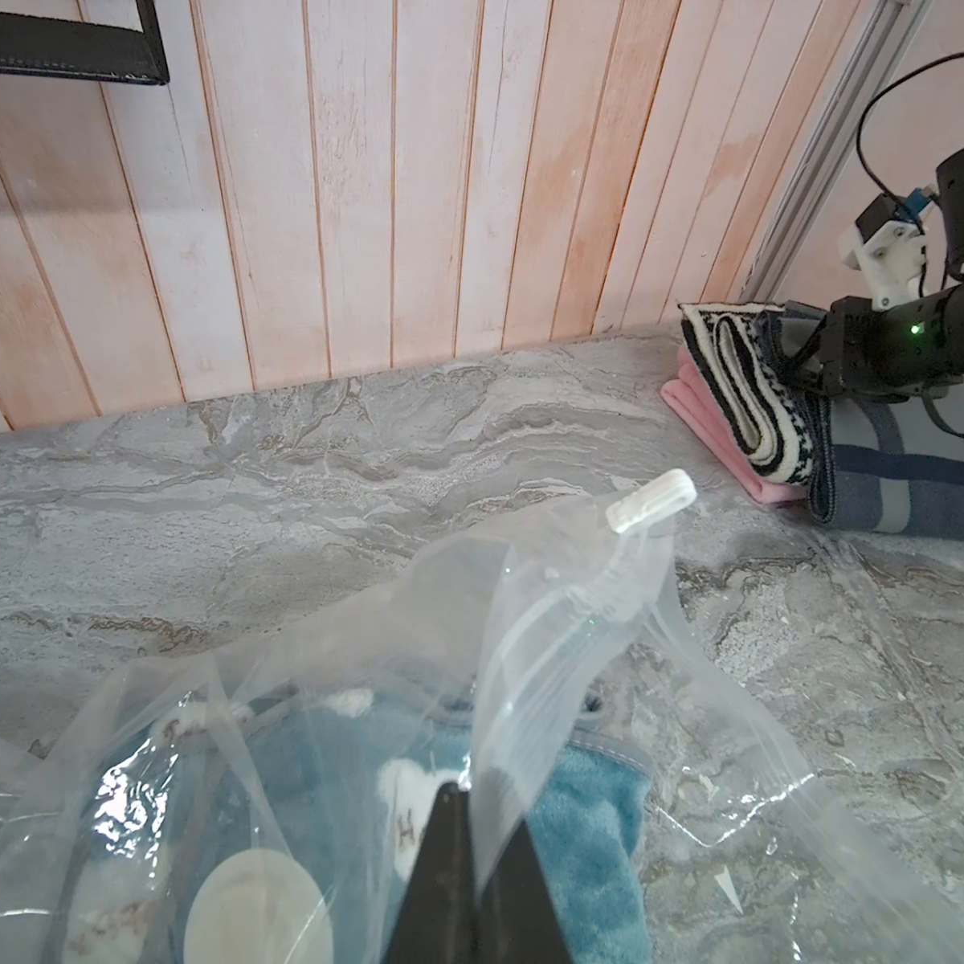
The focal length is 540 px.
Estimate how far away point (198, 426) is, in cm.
46.4
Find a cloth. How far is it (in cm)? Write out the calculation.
Pixel: (722, 332)
Opposite edges: (730, 305), (767, 480)
Apparent span = sqrt((767 - 730)**2 + (480 - 305)**2) = 179 px
Real span ~ 16.7 cm
Depth = focal length * real span / apparent span = 540 * 16.7 / 179 = 50.4 cm
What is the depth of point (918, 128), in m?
0.595
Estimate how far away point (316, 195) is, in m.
0.452
